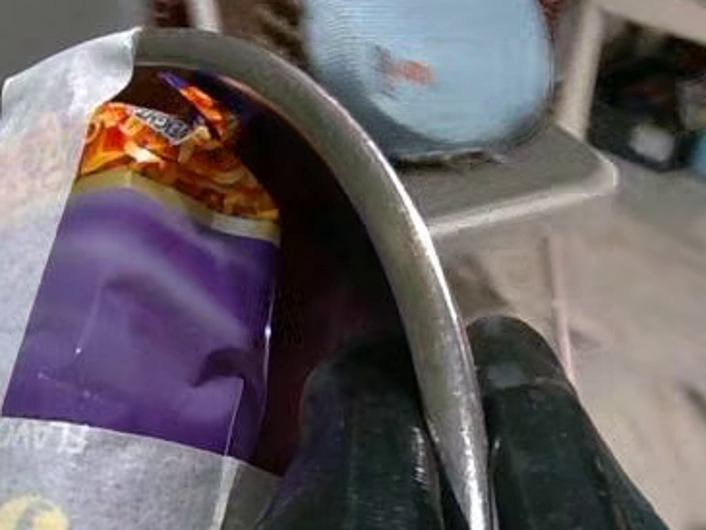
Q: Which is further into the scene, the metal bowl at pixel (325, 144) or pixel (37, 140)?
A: In terms of distance to the camera, between the metal bowl at pixel (325, 144) and pixel (37, 140) the larger belongs to pixel (37, 140).
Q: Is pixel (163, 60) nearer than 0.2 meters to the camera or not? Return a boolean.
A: True
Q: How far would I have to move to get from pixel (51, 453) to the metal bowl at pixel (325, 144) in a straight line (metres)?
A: distance from pixel (51, 453) to the metal bowl at pixel (325, 144) is roughly 0.05 meters
